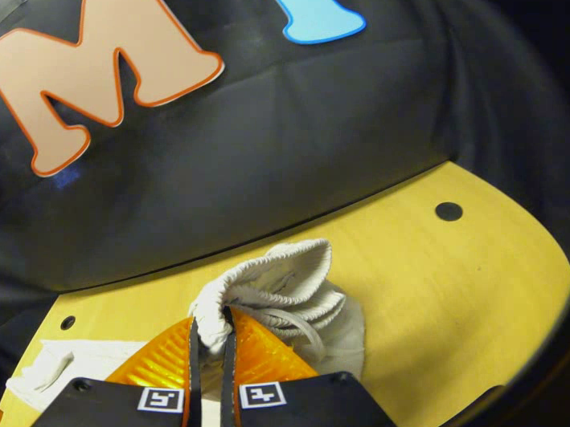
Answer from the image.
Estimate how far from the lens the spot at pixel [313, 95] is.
0.401 m.
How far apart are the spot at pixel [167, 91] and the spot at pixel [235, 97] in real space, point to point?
0.110 m.
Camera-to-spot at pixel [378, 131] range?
0.457 m.
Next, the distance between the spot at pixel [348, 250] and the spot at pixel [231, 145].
0.287 m.
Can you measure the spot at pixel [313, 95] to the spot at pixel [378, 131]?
0.150 m.
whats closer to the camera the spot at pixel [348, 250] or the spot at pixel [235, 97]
The spot at pixel [235, 97].
